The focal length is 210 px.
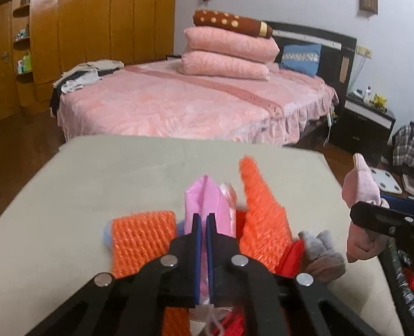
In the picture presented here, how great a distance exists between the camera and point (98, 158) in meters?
0.363

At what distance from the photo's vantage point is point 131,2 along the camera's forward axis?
224.5 cm

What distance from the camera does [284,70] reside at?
1686mm

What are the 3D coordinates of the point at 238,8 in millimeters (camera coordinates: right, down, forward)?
(413, -2030, 2075)

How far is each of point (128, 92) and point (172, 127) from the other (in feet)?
1.516

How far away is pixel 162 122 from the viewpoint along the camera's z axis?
0.618 meters

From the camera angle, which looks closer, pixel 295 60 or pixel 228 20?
pixel 228 20

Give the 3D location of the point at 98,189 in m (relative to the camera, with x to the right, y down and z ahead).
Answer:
(-0.165, 0.033, 0.291)

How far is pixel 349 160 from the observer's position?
4.677 ft

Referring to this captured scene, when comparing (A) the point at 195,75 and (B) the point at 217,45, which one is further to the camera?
(A) the point at 195,75

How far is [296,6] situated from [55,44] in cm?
293.4

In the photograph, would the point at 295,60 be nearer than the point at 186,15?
Yes

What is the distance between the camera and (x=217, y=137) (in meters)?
0.642

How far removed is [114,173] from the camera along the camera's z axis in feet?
1.067

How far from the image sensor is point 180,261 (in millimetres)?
82

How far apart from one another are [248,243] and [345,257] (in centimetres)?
17.1

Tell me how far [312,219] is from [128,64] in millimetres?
3324
